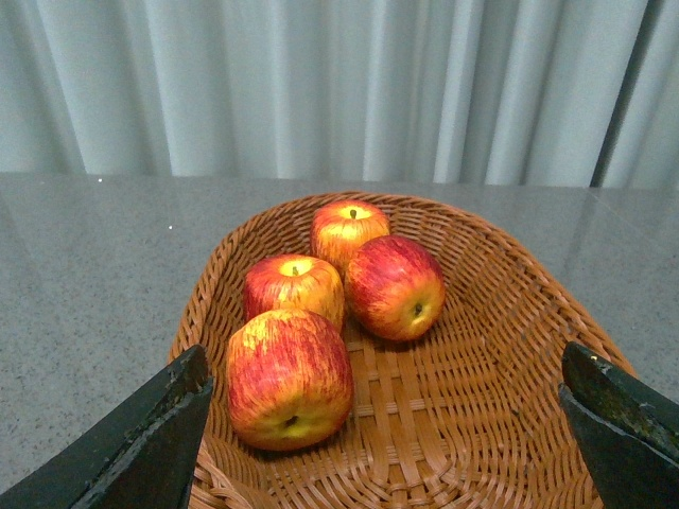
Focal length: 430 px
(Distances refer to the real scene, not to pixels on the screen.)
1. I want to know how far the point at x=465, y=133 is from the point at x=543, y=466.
51.5 centimeters.
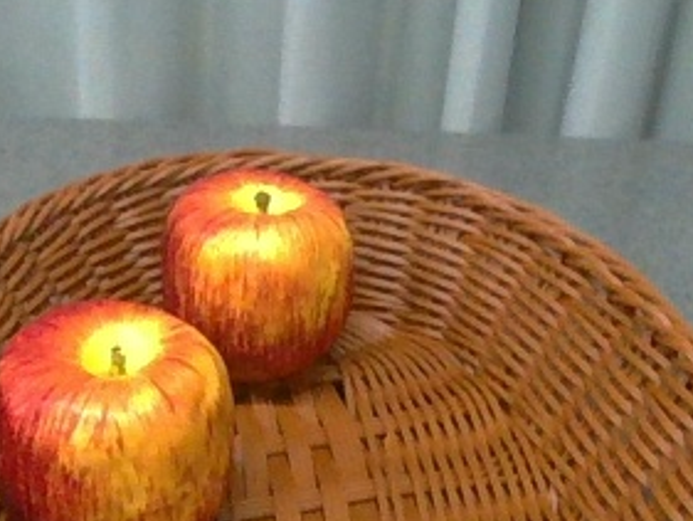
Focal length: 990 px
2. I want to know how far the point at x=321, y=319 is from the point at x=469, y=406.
6.6 centimeters.
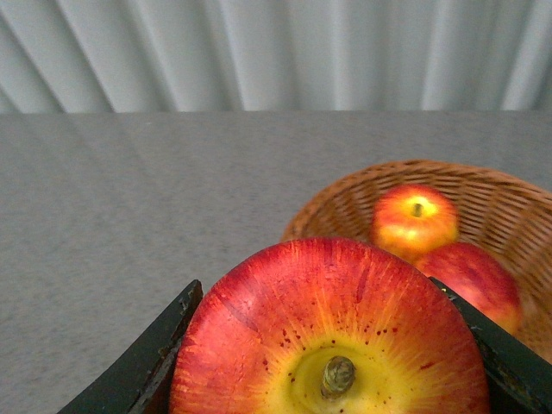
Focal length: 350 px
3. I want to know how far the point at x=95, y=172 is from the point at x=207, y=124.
20.2 centimeters.
